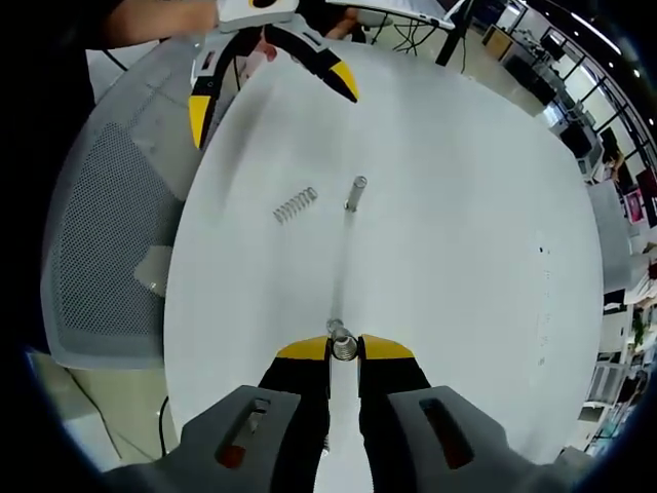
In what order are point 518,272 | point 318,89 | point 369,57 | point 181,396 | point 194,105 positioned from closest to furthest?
point 194,105, point 181,396, point 518,272, point 318,89, point 369,57

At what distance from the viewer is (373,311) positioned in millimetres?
217

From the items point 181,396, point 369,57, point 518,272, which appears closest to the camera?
point 181,396

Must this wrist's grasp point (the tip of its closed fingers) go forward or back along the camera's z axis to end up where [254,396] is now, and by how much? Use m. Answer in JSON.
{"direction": "back", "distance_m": 0.075}

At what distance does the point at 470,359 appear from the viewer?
0.211m

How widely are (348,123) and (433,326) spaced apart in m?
0.289

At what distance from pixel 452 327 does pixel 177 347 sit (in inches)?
12.86

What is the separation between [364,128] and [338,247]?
0.178m

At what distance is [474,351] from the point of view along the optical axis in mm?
214

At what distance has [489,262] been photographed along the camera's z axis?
248mm

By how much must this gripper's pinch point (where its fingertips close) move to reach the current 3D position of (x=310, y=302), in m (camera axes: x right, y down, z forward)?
(-0.031, -0.001, 0.088)

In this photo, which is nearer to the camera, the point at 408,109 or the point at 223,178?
the point at 223,178

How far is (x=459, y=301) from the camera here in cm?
22.9

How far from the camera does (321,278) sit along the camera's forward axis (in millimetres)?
221

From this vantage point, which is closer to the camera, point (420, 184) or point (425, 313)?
point (425, 313)

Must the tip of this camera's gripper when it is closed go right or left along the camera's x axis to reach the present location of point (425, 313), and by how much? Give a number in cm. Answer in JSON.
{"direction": "right", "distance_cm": 9.5}

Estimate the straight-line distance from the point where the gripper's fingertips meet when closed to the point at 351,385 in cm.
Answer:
11.3

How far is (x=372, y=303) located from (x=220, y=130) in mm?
313

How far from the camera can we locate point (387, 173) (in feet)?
0.863

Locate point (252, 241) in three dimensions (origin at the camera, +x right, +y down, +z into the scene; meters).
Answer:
(-0.092, -0.001, 0.223)

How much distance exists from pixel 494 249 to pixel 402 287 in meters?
0.161

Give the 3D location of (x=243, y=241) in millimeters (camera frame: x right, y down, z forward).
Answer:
(-102, -1, 221)

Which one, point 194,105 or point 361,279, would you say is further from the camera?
point 361,279

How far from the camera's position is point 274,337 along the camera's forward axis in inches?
7.86

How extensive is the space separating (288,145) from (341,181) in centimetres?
8.7

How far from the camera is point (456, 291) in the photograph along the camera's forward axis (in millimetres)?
233

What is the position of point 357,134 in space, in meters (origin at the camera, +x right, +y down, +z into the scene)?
(0.028, -0.151, 0.276)
